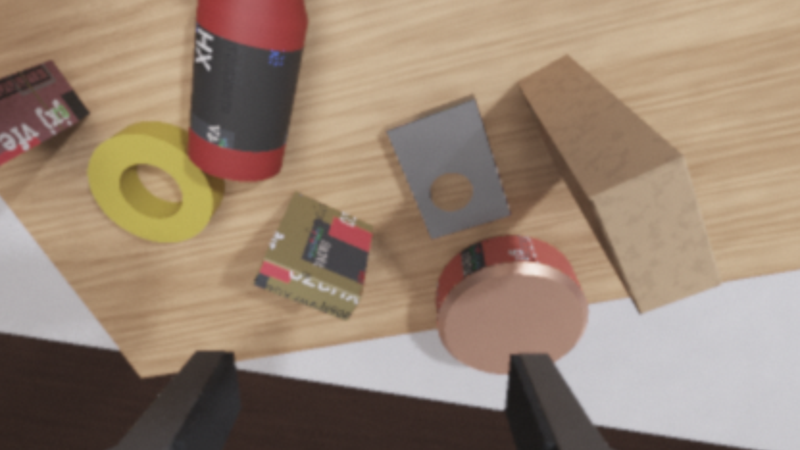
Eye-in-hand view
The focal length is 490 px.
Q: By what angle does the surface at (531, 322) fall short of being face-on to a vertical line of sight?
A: 0 degrees
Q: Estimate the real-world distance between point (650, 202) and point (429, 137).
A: 127 millimeters
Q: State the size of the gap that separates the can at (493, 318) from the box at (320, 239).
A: 49 millimeters
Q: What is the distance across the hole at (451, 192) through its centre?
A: 23 millimeters
